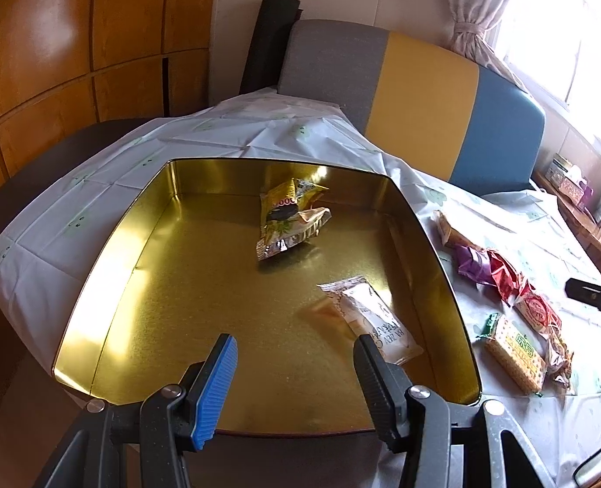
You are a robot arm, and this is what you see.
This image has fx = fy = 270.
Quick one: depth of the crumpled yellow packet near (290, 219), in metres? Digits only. 0.243
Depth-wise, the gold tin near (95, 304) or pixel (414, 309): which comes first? gold tin near (95, 304)
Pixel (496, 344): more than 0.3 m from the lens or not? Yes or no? No.
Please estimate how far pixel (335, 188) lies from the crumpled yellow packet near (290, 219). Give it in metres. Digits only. 0.104
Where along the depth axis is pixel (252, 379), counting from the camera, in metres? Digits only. 0.167
